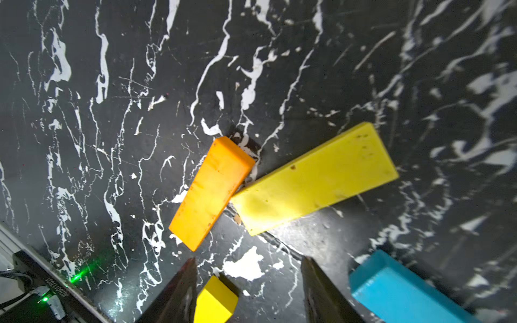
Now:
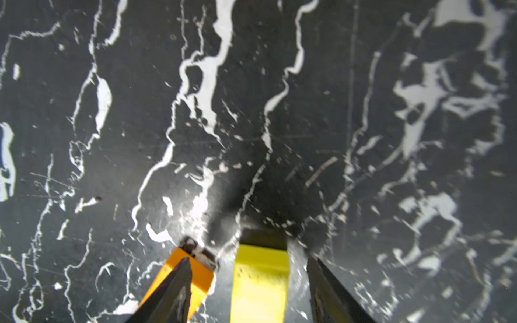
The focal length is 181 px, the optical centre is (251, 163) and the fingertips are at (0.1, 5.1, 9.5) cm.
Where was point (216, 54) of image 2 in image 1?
out of view
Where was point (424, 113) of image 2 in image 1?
out of view
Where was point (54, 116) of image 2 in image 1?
[136, 23]
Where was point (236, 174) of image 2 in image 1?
[284, 62]
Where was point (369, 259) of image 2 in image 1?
[421, 153]
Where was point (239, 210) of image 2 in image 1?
[284, 101]
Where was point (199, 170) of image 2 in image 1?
[250, 61]
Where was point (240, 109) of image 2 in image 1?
out of view
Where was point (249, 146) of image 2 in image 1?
[299, 30]
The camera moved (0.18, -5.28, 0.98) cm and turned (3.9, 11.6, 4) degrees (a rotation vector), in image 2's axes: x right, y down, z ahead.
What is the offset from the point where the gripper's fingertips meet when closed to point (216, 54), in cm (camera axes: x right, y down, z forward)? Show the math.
Match in image 1: out of view, so can't triangulate
Estimated depth ≈ 8.8 cm
Right of the camera ≈ -1.7 cm
Down from the camera ≈ -5.0 cm
Offset = (right, down, depth) − fingertips = (-1.7, -5.0, 8.8) − (0.1, 5.1, 9.5) = (-1.8, -10.1, -0.7) cm
Is that point where the fingertips would close? no
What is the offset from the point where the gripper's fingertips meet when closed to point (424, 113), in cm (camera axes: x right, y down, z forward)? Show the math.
Match in image 1: out of view, so can't triangulate
Estimated depth ≈ 8.3 cm
Right of the camera ≈ 8.0 cm
Down from the camera ≈ -2.1 cm
Offset = (right, down, depth) − fingertips = (8.0, -2.1, 8.3) − (0.1, 5.1, 9.5) = (7.9, -7.2, -1.2) cm
Is that point where the fingertips would close? no
